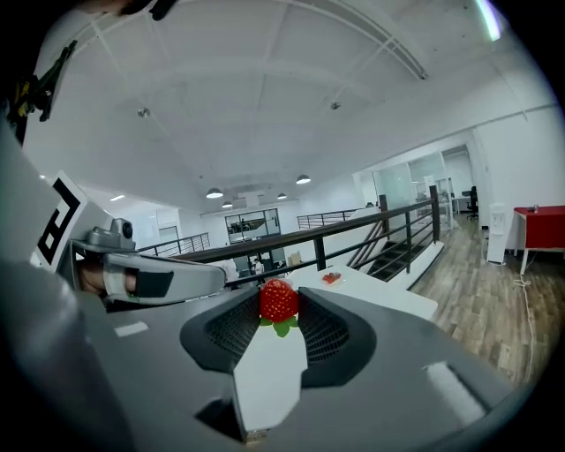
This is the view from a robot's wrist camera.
Depth of the surface at (170, 225) from the viewer? (Unit: m)
4.26

Which has the larger distance to the camera, the surface at (283, 119) or the surface at (302, 139)?
surface at (302, 139)

Straight-line distance, the strawberry at (279, 299) to the surface at (260, 129)? (Unit: m)
3.97

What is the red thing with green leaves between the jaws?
It is a strawberry, possibly a fake one.

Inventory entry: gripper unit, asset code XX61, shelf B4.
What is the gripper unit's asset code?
Asset code XX61

What's the camera-distance offset of the surface at (260, 129) beyond the strawberry at (279, 299)? (Unit: m)
2.97

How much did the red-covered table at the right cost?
I can't tell its price from the photo.

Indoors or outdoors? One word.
Indoors

